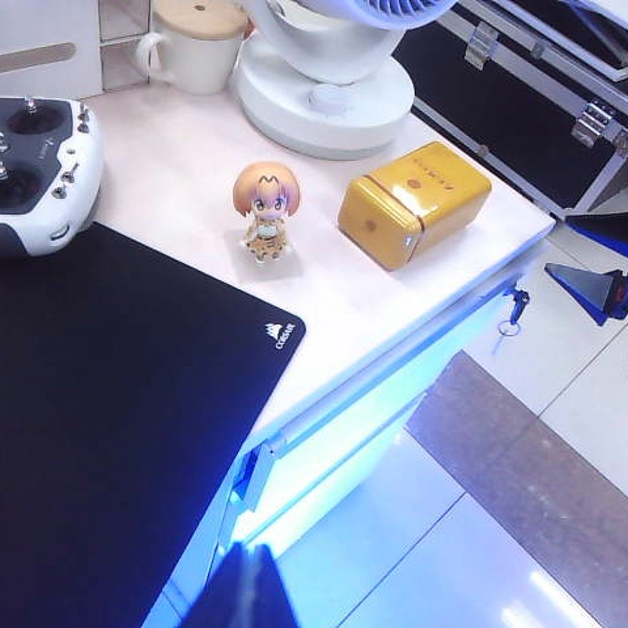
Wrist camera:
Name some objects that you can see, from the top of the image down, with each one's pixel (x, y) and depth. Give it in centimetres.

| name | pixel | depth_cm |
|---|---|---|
| white mug | [192, 66] | 65.4 |
| white fan | [317, 77] | 64.1 |
| anime figurine | [267, 191] | 47.4 |
| yellow metal tin | [402, 208] | 54.2 |

